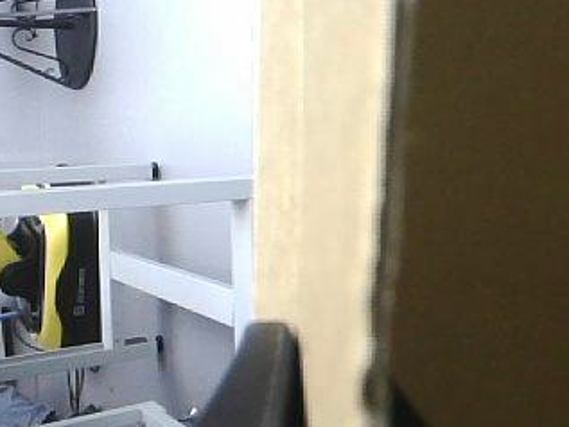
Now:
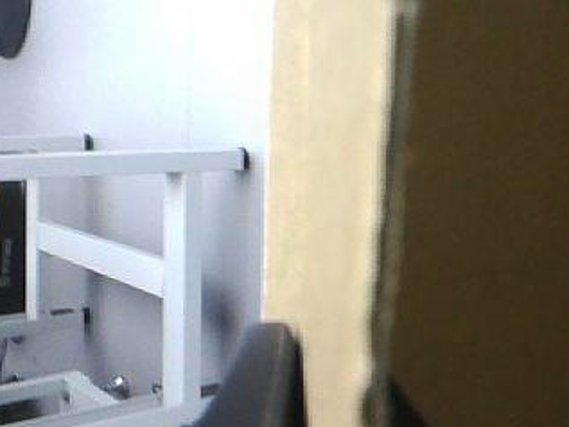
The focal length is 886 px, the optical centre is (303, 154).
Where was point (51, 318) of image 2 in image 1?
[125, 347]
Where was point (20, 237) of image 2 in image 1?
[93, 266]
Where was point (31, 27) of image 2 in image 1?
[97, 58]
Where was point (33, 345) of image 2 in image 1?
[109, 374]
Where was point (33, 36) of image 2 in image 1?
[99, 67]
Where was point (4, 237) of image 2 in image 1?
[78, 266]
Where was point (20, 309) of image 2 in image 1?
[96, 338]
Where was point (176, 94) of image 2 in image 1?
[241, 118]
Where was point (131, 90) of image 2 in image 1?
[197, 116]
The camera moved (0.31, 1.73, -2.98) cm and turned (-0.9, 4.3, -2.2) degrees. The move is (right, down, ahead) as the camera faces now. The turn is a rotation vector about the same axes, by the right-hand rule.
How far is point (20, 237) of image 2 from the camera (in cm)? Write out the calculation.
Match in image 1: (93, 266)
Lens distortion: small
Corrected for the turn = (93, 266) rotated by (0.9, -4.3, 2.2) degrees = (18, 245)
Parallax in y = 245 − 237 = 8 px, too small to triangulate
Estimated depth ≈ 286.6 cm
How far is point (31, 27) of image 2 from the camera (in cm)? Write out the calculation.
Match in image 1: (97, 58)
Lens distortion: small
Corrected for the turn = (97, 58) rotated by (0.9, -4.3, 2.2) degrees = (29, 32)
Parallax in y = 32 − 27 = 5 px, too small to triangulate
Estimated depth ≈ 280.9 cm
